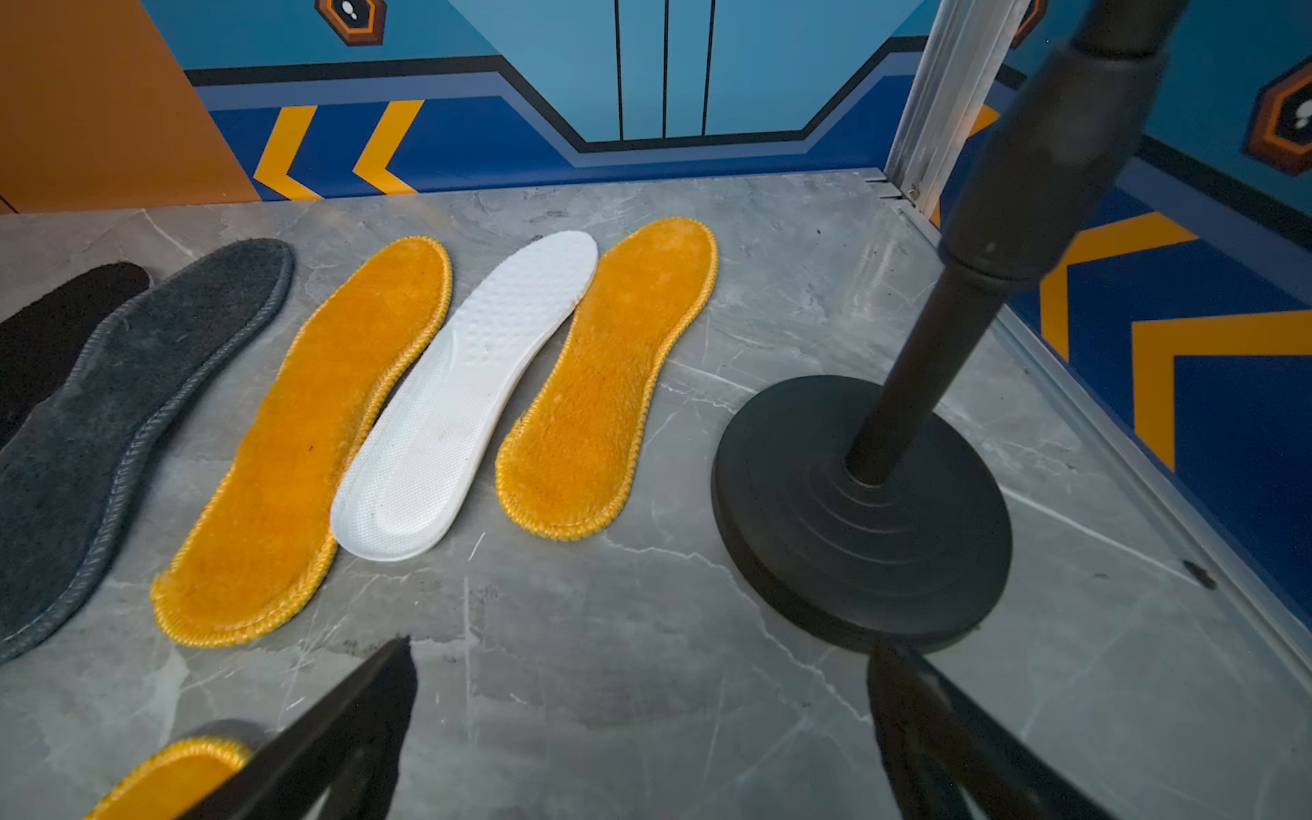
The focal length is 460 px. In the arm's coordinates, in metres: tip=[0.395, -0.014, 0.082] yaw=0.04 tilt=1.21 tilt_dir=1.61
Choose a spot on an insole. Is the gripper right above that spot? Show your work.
Insole: at (407, 482)
Spot straight below the gripper: (645, 733)
Gap right in the image ≈ -0.105 m
Gap up in the image ≈ 0.085 m
Image right, in the arm's axes = (cos(yaw), sin(yaw)) = (cos(0.04), sin(0.04)) = (0.999, 0.040)
Image up, in the arm's axes = (-sin(yaw), cos(yaw)) = (-0.040, 0.999)
Move = gap right × image right + gap up × image up = -0.105 × (0.999, 0.040) + 0.085 × (-0.040, 0.999) = (-0.108, 0.081) m
Target = tip + move = (0.395, -0.014) + (-0.108, 0.081) = (0.287, 0.067) m
Length of the move = √((-0.108)² + 0.081²) = 0.135 m
Lined up (within 0.02 m)? 0.135 ≥ 0.02, so no
